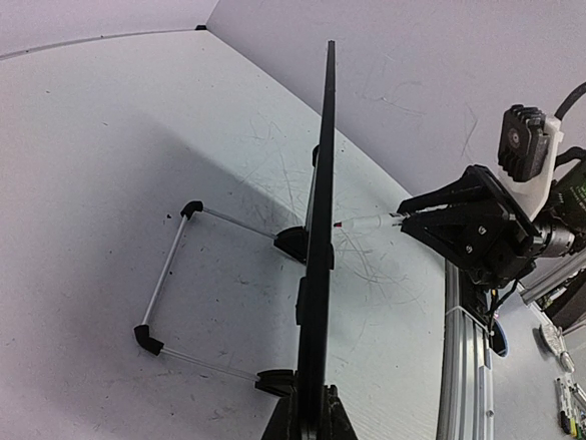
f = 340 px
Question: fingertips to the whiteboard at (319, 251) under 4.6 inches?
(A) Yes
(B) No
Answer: A

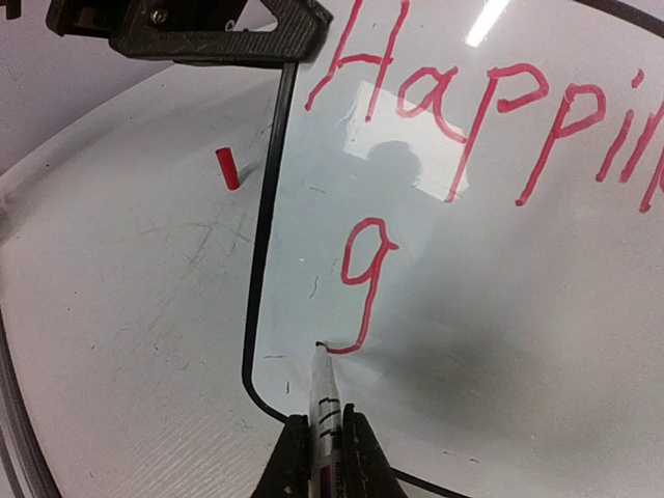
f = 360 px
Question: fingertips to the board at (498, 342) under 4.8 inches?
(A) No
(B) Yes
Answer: B

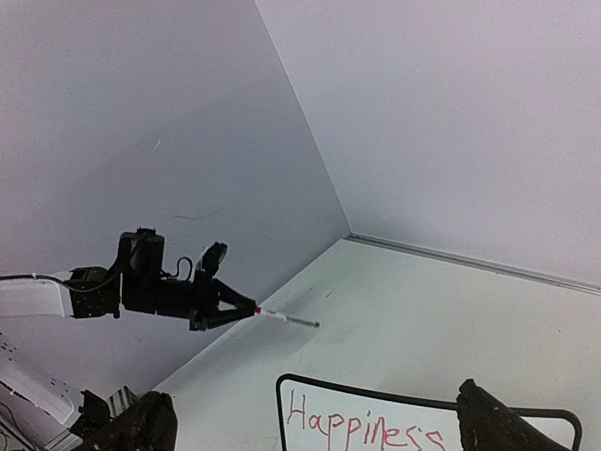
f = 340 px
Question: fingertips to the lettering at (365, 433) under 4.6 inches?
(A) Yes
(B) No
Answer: B

